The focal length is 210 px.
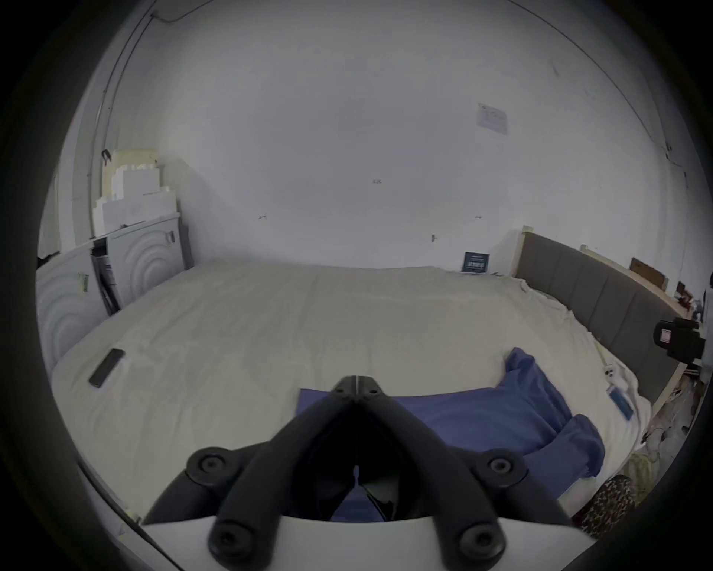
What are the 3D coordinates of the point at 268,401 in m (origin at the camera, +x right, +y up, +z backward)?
(-0.174, -0.228, -0.352)

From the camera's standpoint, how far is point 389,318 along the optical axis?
0.654 m

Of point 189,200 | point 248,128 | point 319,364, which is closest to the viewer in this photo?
point 319,364

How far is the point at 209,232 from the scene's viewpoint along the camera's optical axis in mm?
1139

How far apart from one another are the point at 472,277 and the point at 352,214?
29.29 inches

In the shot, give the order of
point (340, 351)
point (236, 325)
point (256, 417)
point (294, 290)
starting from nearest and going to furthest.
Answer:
1. point (256, 417)
2. point (340, 351)
3. point (236, 325)
4. point (294, 290)

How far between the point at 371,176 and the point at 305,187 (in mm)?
356

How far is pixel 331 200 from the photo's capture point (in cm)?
106.2

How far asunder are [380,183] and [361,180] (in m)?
0.102

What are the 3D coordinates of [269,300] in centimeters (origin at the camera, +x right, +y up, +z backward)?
(-31.7, -5.1, -72.2)

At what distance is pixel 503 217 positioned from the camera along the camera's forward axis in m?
1.044

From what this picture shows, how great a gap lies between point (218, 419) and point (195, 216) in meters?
1.356

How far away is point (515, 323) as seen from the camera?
609mm

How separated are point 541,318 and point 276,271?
1223mm

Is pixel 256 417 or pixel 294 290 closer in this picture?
pixel 256 417

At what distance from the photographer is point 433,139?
0.902 meters

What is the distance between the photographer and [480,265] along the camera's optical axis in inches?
46.14

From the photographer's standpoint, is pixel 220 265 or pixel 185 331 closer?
pixel 185 331

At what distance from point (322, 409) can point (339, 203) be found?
110.9cm

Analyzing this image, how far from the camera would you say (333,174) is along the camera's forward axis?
3.298ft

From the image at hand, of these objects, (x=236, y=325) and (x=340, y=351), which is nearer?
(x=340, y=351)

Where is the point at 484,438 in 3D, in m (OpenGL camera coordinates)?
(0.237, -0.283, -0.274)

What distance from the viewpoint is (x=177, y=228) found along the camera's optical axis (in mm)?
987
